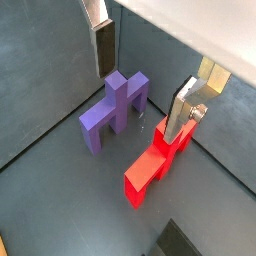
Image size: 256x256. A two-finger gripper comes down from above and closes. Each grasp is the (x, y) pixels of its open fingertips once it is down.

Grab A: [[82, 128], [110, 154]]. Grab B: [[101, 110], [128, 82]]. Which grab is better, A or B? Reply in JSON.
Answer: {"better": "B", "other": "off_balance"}

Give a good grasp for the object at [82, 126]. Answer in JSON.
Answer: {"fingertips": [[102, 86], [132, 106]]}

